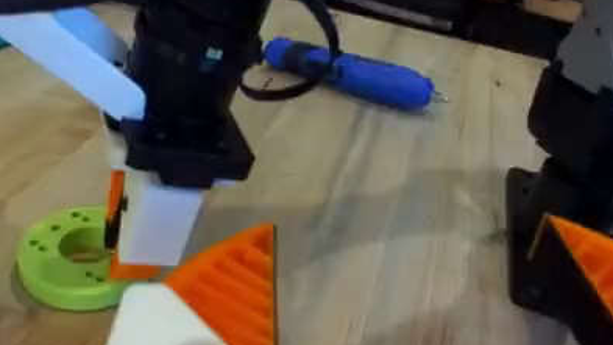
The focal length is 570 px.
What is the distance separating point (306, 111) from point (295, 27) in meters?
0.268

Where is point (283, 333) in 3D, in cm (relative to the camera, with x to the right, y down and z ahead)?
(-1.5, 10.5, 36.2)

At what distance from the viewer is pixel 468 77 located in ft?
2.637

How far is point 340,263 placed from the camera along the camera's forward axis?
1.417 feet

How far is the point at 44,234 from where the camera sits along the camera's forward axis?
1.211 feet

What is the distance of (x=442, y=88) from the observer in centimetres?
75.6

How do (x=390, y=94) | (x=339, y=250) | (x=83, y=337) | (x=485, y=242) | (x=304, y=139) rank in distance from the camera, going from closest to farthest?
(x=83, y=337) → (x=339, y=250) → (x=485, y=242) → (x=304, y=139) → (x=390, y=94)

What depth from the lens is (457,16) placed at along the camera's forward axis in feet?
5.780

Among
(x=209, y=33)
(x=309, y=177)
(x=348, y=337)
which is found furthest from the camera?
(x=309, y=177)

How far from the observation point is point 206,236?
1.402ft

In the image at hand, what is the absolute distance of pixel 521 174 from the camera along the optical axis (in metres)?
0.578

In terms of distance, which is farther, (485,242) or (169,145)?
(485,242)

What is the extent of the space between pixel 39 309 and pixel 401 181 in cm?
33.8

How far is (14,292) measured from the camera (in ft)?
1.143

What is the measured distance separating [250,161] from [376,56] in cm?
57.3

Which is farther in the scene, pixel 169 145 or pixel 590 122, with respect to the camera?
pixel 590 122

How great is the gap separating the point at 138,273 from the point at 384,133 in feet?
1.174

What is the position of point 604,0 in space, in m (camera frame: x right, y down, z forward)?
(0.186, -0.107, 0.380)

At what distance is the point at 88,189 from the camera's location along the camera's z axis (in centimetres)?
45.2

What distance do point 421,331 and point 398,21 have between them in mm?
1574

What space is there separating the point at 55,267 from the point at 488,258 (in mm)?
330

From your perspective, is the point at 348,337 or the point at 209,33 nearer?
the point at 209,33

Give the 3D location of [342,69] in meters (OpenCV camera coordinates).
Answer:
(0.041, -0.118, 0.674)
